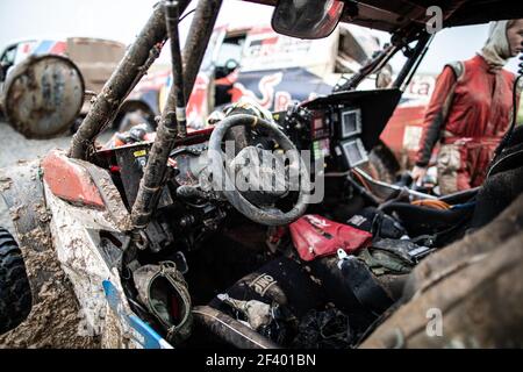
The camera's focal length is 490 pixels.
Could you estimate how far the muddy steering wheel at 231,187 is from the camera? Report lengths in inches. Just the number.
52.0

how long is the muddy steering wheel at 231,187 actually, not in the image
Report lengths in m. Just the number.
0.340

